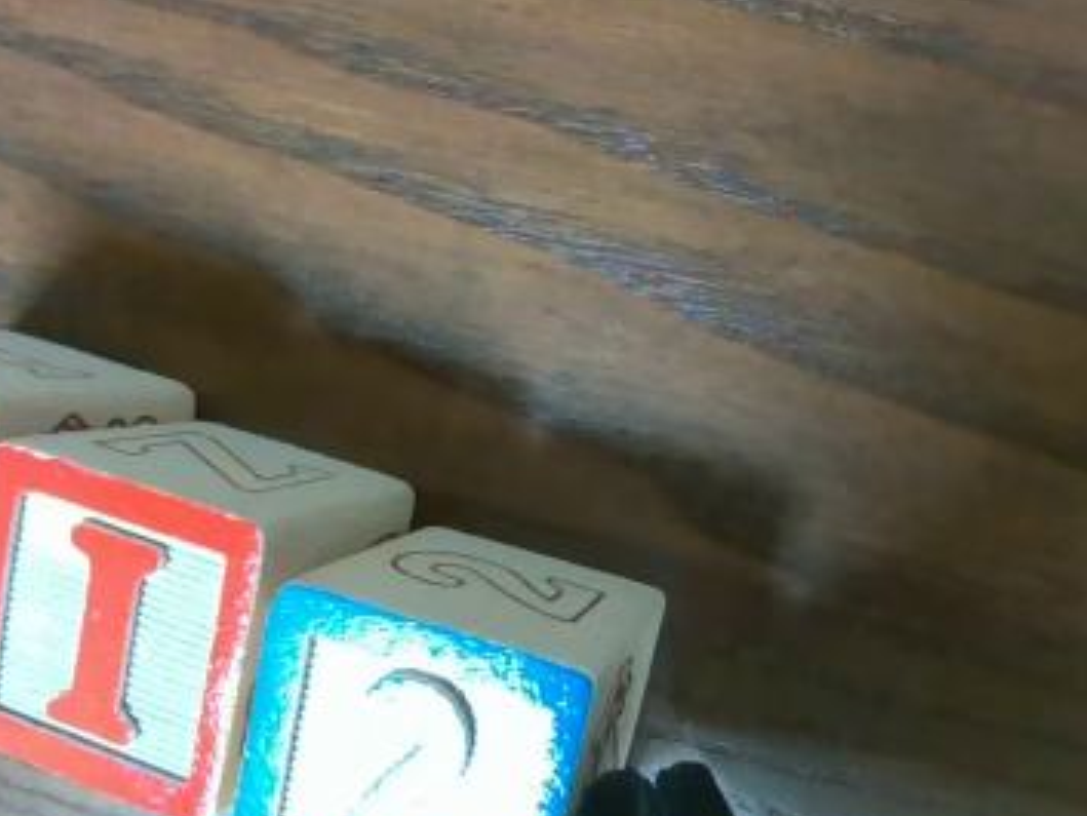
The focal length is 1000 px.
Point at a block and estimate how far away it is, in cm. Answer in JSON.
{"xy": [152, 525], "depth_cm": 8.8}
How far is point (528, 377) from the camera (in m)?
0.11
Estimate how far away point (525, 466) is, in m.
0.11
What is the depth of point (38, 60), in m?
0.12
